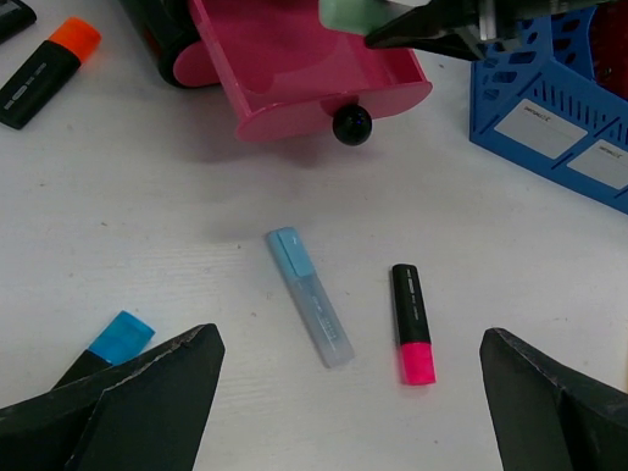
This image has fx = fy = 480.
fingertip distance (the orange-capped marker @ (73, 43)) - 36 cm
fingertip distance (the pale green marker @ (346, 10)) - 23 cm
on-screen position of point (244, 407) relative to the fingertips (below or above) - below
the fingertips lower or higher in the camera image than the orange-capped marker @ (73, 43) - lower
